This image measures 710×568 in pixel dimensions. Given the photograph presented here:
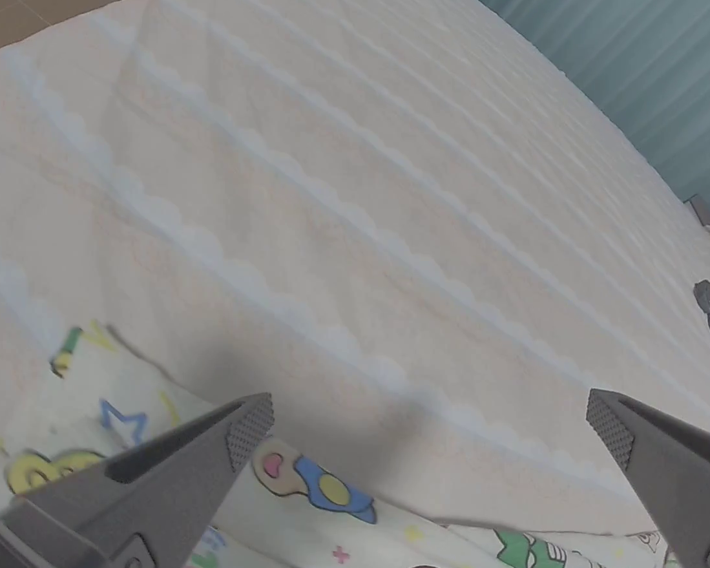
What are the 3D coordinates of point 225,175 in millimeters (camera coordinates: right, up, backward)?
(-80, 63, -194)

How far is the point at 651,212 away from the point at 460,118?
58.9 cm

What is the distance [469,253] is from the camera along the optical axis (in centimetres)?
24.7

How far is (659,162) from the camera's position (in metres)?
1.071

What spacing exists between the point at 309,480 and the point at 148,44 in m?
0.306

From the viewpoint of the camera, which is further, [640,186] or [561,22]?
[561,22]

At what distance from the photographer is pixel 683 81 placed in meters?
0.763

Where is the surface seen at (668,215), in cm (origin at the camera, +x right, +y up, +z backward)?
(84.4, 16.3, -64.6)

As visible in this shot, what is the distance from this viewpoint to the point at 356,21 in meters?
0.344

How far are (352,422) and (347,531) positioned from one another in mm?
51

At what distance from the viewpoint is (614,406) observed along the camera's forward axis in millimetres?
65

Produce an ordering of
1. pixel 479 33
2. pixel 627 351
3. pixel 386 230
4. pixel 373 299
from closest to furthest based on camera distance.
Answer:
1. pixel 373 299
2. pixel 386 230
3. pixel 627 351
4. pixel 479 33

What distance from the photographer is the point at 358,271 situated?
20.3 centimetres

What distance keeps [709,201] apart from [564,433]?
1.940 metres

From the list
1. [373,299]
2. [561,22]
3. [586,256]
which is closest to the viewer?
[373,299]

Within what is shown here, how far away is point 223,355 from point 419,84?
339 millimetres

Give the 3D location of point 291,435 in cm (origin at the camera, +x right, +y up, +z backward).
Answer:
(-3.1, -6.9, -15.1)

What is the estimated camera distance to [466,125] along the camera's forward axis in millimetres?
332

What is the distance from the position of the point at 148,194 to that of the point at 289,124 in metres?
0.112

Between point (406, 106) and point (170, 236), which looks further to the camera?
point (406, 106)

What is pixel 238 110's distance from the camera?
217mm

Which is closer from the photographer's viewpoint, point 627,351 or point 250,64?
point 250,64

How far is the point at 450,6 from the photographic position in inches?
22.38
